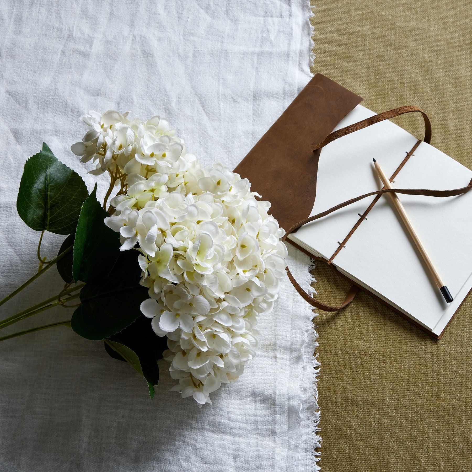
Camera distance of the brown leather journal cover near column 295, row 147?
793 mm
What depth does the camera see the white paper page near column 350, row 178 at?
781 mm
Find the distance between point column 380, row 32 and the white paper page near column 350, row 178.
216 mm
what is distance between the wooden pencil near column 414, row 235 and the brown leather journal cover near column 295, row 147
176 mm
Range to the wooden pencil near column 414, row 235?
753 mm
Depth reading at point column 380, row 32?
851 mm
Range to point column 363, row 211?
768 mm
